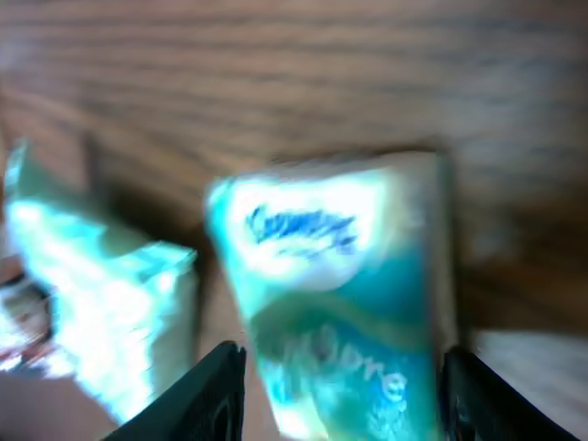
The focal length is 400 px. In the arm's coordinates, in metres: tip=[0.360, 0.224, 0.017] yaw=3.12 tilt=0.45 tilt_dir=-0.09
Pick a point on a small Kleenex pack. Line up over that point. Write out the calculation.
Small Kleenex pack: pixel (328, 227)
Spot straight below the gripper: (353, 363)
Offset right in the picture ~ -0.006 m
Offset up in the picture ~ 0.035 m
Picture right, in the arm's axes = (cos(yaw), sin(yaw)) = (cos(3.12), sin(3.12)) = (-1.000, 0.022)
Picture up, in the arm's axes = (-sin(yaw), cos(yaw)) = (-0.022, -1.000)
Move = offset right * picture right + offset up * picture up = -0.006 * (-1.000, 0.022) + 0.035 * (-0.022, -1.000) = (0.005, -0.035) m
New position = tip + move = (0.360, 0.224) + (0.005, -0.035) = (0.365, 0.189) m
Length of the move = sqrt(0.005**2 + (-0.035)**2) = 0.035 m
Lined up to begin with (within 0.02 m)? 0.035 >= 0.02, so no
